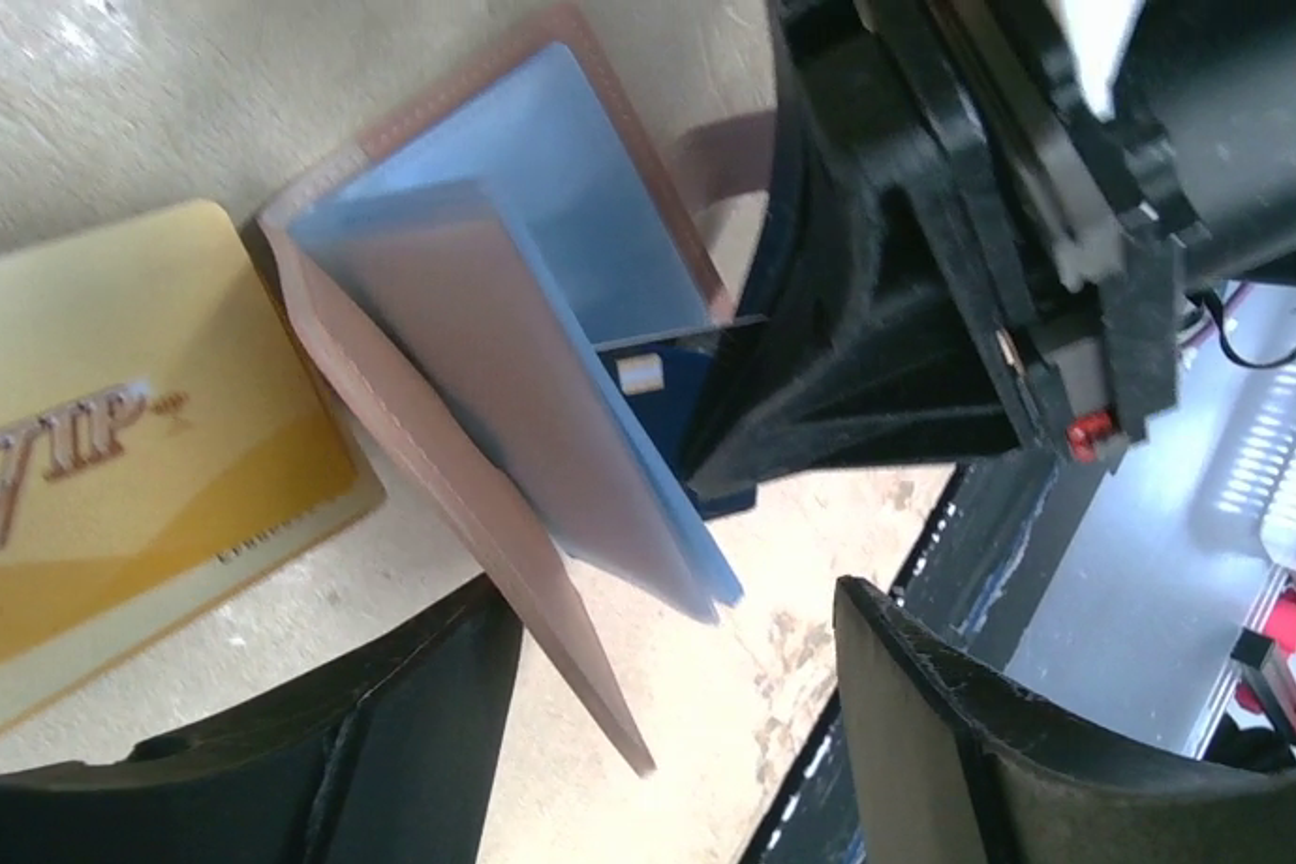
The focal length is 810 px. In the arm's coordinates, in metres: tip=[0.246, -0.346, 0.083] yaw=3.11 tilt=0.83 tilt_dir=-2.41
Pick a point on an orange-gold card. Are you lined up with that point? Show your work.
Orange-gold card: pixel (139, 464)
Going straight down, the gripper lands at: (617, 554)
Gap right in the image ≈ -0.074 m
Gap up in the image ≈ 0.029 m
Image right, in the arm's axes = (cos(yaw), sin(yaw)) = (cos(3.11), sin(3.11)) = (-1.000, 0.032)
Image up, in the arm's axes = (-sin(yaw), cos(yaw)) = (-0.032, -1.000)
Move = gap right × image right + gap up × image up = -0.074 × (-1.000, 0.032) + 0.029 × (-0.032, -1.000) = (0.073, -0.031) m
New position = tip + move = (0.246, -0.346) + (0.073, -0.031) = (0.319, -0.377) m
Length of the move = √(0.073² + (-0.031)²) = 0.079 m
Lined up (within 0.02 m)? 0.079 ≥ 0.02, so no
